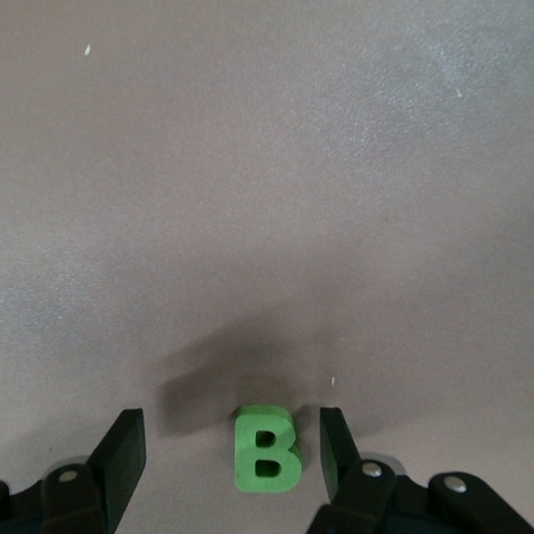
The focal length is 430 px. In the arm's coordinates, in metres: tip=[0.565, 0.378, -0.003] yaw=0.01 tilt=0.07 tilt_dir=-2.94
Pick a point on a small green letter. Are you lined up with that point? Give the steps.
Small green letter: pixel (268, 462)
Where the gripper would land: (231, 423)
Offset right in the picture ≈ 0.014 m
Offset up in the picture ≈ -0.015 m
Picture right, in the arm's axes = (cos(yaw), sin(yaw)) = (cos(0.01), sin(0.01)) = (1.000, 0.010)
Picture up, in the arm's axes = (-sin(yaw), cos(yaw)) = (-0.010, 1.000)
Move = offset right * picture right + offset up * picture up = 0.014 * (1.000, 0.010) + (-0.015) * (-0.010, 1.000) = (0.014, -0.015) m
New position = tip + move = (0.565, 0.378) + (0.014, -0.015) = (0.579, 0.363) m
Length of the move = sqrt(0.014^2 + (-0.015)^2) = 0.021 m
Lined up (within 0.02 m)? 0.021 >= 0.02, so no
